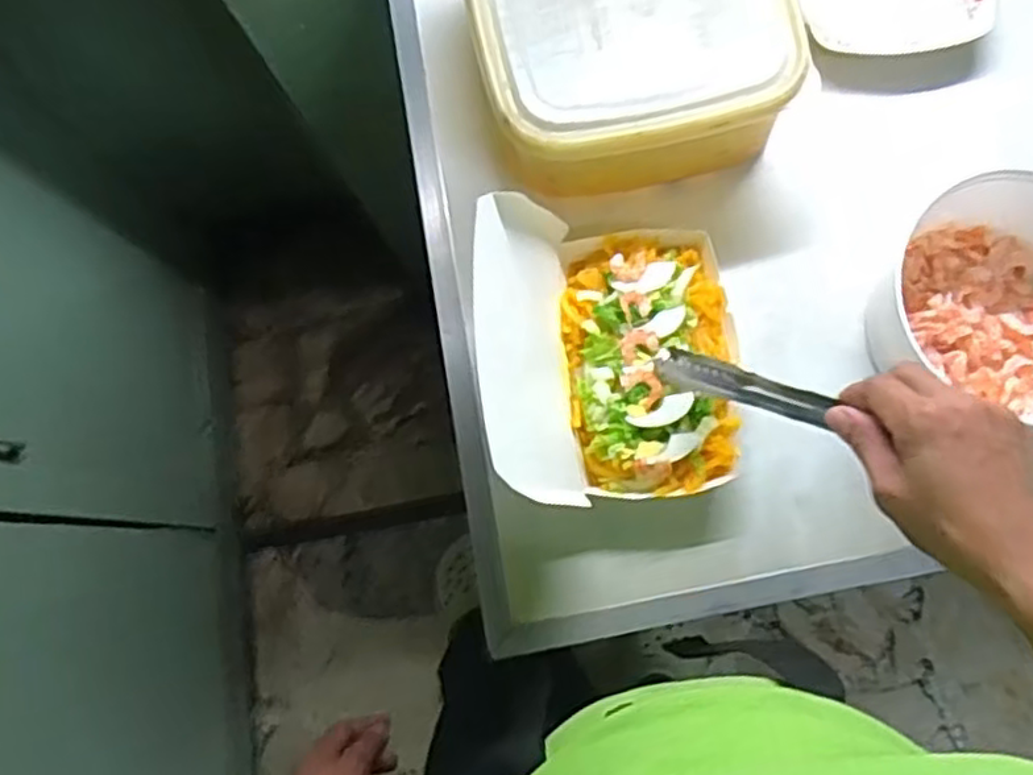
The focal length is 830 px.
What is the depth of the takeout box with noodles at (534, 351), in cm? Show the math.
Edges: (525, 194), (527, 499)
Actual size ~ 18.9 cm
Size in pixels = sqrt((527 - 525)**2 + (499 - 194)**2) = 305 px
Distance = focal length * actual size / size in pixels = 830 * 18.9 / 305 = 51.4 cm
